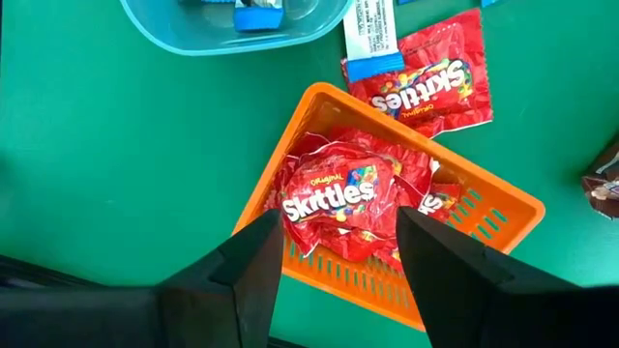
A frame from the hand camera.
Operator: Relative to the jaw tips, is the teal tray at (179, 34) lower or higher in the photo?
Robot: Higher.
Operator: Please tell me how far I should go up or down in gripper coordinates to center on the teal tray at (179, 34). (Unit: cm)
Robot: Up: 6.6 cm.
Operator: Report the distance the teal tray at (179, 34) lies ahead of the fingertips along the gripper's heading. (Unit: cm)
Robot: 7.6 cm.
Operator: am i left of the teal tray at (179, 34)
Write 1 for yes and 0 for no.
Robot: 0
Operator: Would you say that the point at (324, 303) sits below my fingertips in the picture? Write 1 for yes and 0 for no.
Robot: 1.
